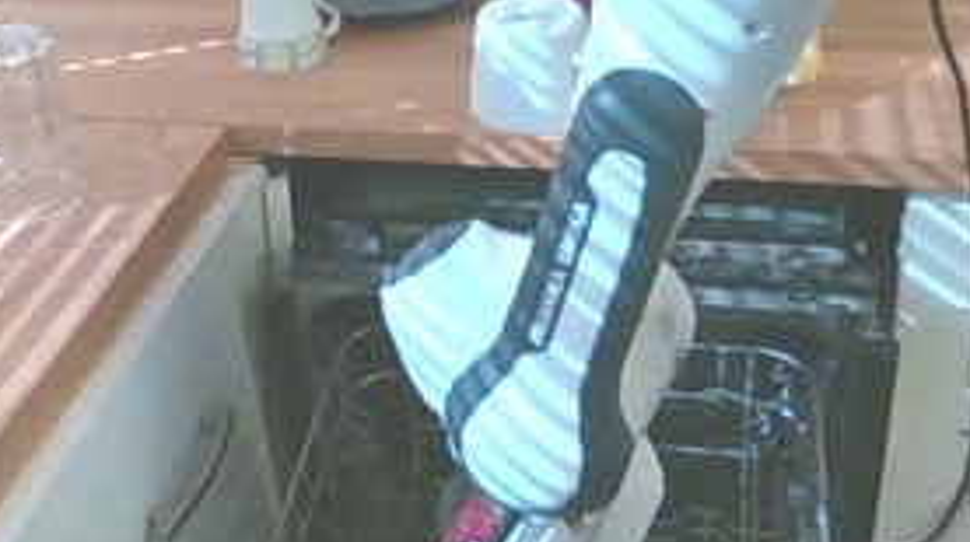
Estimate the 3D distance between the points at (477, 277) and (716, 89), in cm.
22.3
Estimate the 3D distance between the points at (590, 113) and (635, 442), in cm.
18.0
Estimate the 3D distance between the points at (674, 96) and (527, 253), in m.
0.201
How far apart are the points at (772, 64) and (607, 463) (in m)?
0.215
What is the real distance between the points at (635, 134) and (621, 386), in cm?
13.3
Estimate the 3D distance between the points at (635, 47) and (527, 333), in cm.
15.4
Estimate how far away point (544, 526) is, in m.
0.831
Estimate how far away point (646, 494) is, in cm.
91.5
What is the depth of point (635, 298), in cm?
65.9
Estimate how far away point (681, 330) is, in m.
0.774
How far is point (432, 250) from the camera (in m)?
0.821
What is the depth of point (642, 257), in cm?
65.1
